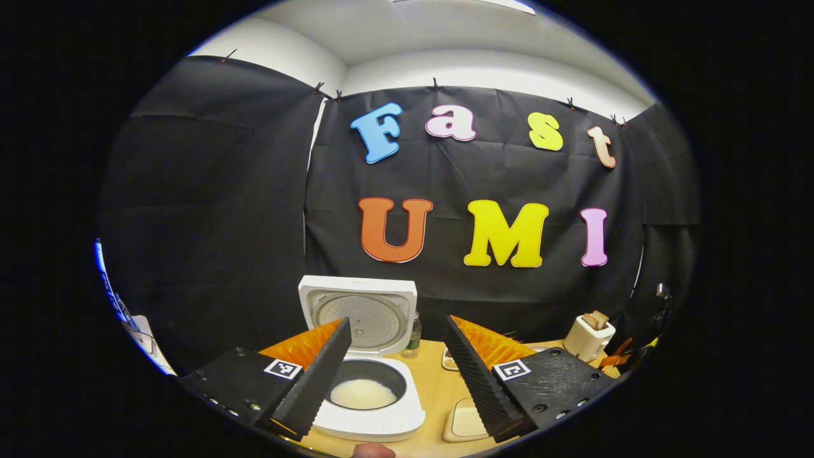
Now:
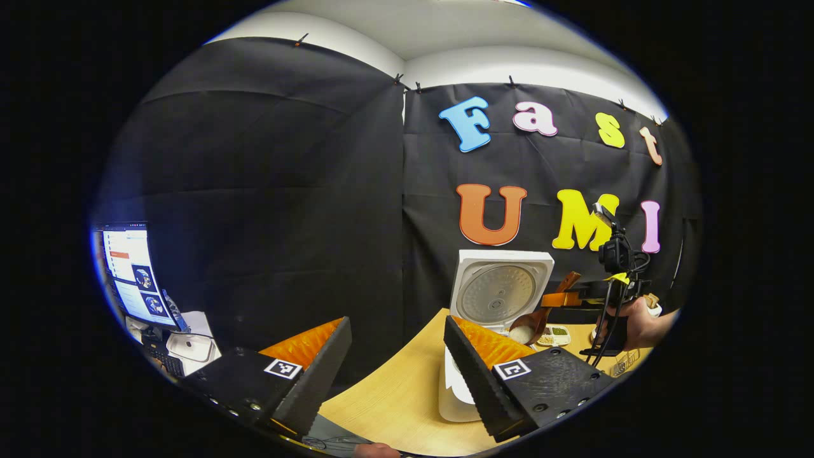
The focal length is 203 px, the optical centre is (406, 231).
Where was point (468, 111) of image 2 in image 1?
[380, 118]
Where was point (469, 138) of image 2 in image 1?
[376, 148]
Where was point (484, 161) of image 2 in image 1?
[391, 173]
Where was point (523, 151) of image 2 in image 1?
[433, 160]
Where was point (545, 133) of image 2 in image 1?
[461, 138]
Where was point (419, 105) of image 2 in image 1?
[335, 115]
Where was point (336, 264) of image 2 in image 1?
[239, 280]
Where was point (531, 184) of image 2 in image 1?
[440, 196]
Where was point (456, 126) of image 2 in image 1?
[365, 136]
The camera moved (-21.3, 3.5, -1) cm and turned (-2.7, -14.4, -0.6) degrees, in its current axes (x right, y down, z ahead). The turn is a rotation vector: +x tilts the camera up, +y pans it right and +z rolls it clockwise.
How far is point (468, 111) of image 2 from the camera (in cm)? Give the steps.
Same point in image 1: (380, 118)
Lens distortion: too large to triangulate
Depth by eye ≈ 80.8 cm
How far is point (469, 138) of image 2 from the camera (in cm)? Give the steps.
Same point in image 1: (376, 148)
Lens distortion: too large to triangulate
Depth by eye ≈ 82.7 cm
